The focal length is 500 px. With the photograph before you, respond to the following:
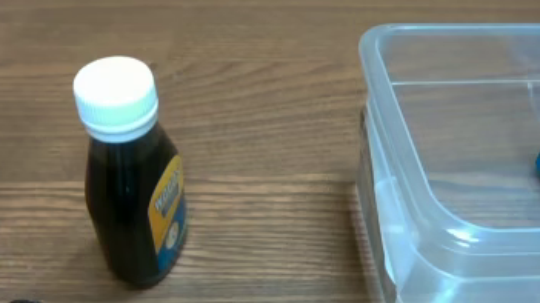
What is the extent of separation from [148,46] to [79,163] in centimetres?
13.2

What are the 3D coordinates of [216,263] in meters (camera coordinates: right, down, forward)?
(-0.028, 0.059, 0.262)

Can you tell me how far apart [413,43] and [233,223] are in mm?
135

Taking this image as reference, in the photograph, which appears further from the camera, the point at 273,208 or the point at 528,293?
the point at 273,208

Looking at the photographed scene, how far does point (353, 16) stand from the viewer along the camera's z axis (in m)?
0.451

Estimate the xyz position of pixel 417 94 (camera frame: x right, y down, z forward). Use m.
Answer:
(0.080, -0.031, 0.270)

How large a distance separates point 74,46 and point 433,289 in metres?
0.331

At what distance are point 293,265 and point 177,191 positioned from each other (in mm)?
74

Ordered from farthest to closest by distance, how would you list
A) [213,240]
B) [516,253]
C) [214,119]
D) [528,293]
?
1. [214,119]
2. [213,240]
3. [528,293]
4. [516,253]

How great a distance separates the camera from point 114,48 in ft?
1.317

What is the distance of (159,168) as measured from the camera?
21.0 cm

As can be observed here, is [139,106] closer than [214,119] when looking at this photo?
Yes

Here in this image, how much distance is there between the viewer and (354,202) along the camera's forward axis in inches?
11.57

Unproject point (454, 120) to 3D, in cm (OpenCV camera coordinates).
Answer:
(10.7, -1.8, 28.7)

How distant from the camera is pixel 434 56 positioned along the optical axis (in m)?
0.253

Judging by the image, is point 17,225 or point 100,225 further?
point 17,225

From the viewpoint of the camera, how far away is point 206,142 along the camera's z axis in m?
0.327

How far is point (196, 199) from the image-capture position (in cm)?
29.2

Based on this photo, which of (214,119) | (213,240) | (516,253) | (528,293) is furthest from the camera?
(214,119)

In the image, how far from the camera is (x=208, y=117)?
13.57 inches

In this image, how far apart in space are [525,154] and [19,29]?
15.62 inches

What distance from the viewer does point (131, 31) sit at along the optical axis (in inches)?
16.51

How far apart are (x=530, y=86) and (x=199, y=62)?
9.23 inches
